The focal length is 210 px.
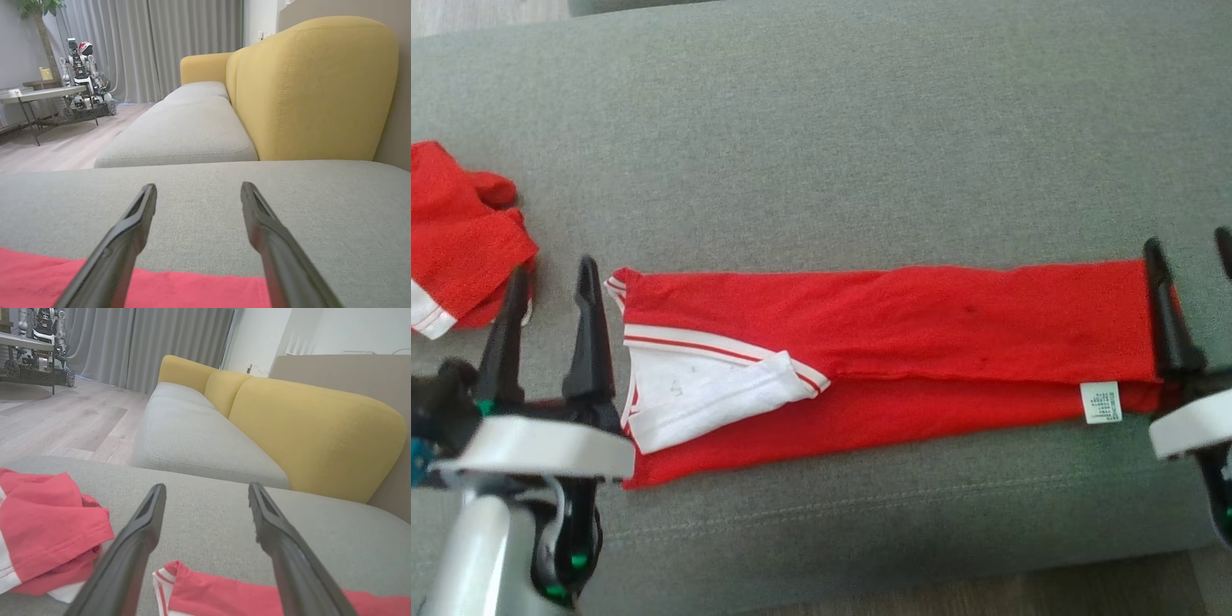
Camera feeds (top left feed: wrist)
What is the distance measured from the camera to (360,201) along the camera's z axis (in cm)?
33.1

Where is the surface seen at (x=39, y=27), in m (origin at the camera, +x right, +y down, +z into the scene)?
(-2.235, -1.704, 2.798)

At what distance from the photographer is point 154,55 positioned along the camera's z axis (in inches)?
137.82

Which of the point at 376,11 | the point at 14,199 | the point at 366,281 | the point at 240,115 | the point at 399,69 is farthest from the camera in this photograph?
the point at 240,115

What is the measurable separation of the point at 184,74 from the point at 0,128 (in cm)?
209.8

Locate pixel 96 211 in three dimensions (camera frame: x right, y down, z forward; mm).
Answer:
(-177, 92, 329)

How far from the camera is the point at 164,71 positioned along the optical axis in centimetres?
359.0

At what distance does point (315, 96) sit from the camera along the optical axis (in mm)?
541

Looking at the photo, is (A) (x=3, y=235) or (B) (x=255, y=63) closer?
(A) (x=3, y=235)

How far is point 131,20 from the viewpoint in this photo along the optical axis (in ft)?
10.91

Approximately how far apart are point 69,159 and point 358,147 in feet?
5.78

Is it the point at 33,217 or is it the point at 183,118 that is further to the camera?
the point at 183,118

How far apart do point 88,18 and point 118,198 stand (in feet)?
13.30

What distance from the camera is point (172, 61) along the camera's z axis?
353.1 cm

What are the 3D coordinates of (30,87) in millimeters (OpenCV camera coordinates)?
(-2106, -809, 2482)

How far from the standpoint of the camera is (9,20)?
8.093 feet

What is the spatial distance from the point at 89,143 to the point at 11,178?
1517 millimetres

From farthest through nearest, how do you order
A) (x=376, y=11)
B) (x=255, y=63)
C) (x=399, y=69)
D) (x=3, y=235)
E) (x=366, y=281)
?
(x=255, y=63) → (x=376, y=11) → (x=399, y=69) → (x=3, y=235) → (x=366, y=281)

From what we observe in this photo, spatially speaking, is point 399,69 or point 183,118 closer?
point 399,69

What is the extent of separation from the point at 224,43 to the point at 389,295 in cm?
370.3

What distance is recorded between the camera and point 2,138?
7.527 ft

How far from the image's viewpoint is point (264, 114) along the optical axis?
25.49 inches

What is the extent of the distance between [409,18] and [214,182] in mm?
607
